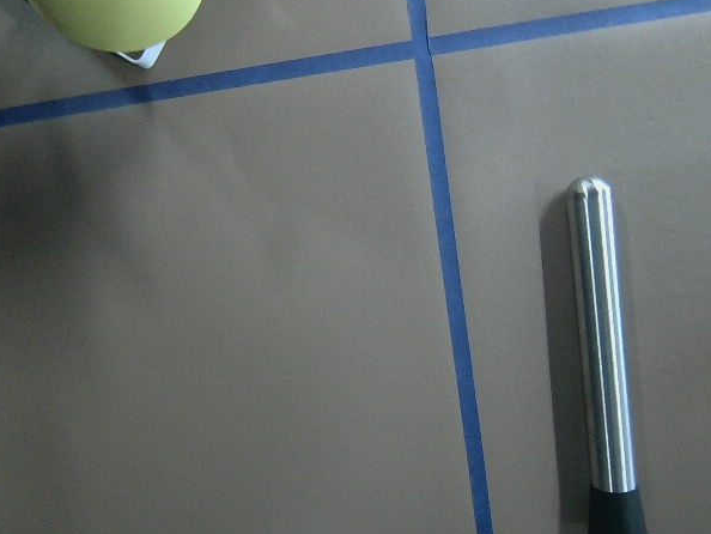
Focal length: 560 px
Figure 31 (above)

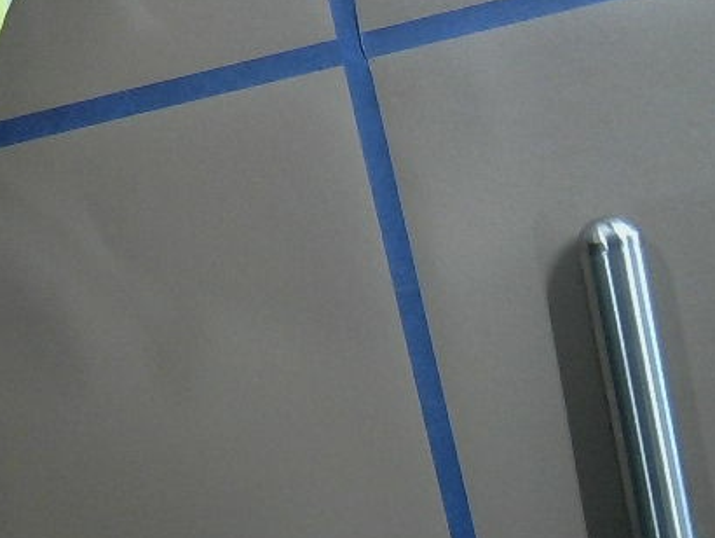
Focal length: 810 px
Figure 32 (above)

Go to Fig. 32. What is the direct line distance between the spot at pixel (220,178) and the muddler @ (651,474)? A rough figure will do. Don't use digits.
Eight inches.

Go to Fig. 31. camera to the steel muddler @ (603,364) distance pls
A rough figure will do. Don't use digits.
Twelve inches.

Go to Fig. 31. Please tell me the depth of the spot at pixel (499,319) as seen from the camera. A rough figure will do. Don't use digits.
Thirteen inches.

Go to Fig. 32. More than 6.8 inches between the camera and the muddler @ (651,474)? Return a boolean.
True

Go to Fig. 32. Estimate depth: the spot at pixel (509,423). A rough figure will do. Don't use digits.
Thirteen inches.

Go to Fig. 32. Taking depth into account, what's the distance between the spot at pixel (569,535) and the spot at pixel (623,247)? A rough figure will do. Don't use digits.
Five inches.

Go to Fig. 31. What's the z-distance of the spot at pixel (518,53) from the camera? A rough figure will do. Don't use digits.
Twelve inches.

